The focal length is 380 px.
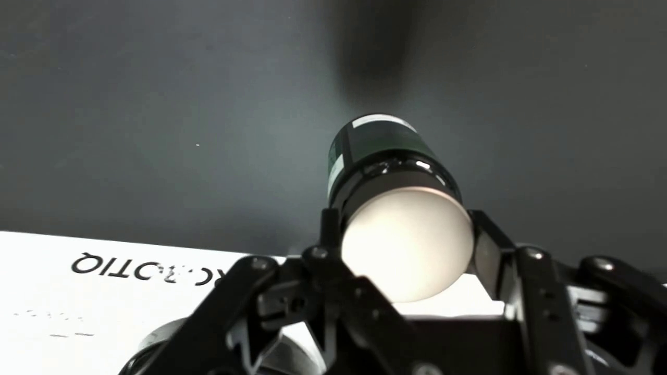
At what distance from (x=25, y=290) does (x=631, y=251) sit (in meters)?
0.652

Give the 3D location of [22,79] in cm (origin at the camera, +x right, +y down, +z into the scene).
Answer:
(-28.0, -9.8, 34.2)

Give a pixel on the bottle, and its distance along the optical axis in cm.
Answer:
(398, 196), 15.1 cm

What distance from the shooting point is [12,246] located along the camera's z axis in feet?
1.332

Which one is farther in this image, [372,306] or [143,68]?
[143,68]

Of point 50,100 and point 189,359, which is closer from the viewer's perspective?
point 189,359

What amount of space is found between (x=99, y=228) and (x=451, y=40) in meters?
0.408

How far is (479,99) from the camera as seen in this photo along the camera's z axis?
35.7 centimetres

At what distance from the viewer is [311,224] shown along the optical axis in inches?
16.63

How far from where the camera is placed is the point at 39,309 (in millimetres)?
354

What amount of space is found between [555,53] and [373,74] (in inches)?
6.35

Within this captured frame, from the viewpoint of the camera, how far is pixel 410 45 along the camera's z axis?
33.3cm

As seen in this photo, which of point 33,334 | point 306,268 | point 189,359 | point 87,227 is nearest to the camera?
point 189,359

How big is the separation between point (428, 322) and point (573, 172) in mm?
380

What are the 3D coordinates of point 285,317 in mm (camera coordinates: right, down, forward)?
(-15, 39, 117)

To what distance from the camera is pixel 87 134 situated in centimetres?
36.8

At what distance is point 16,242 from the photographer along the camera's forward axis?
0.411 meters

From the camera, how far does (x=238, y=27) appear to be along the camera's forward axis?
0.323m
